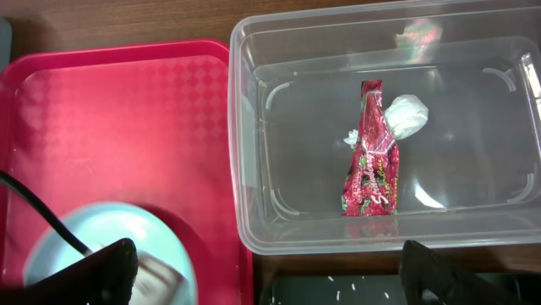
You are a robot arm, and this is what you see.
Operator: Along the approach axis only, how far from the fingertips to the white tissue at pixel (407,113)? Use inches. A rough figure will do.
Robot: approx. 7 in
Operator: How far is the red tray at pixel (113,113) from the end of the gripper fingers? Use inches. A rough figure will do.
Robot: approx. 12 in
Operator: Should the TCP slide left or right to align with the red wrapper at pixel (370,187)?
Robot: right
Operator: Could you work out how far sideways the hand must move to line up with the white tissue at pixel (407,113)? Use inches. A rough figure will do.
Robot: right 5 in
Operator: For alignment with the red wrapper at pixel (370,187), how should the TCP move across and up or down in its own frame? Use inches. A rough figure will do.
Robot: right 4 in; down 3 in
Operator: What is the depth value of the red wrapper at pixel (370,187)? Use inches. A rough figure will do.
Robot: approx. 11 in
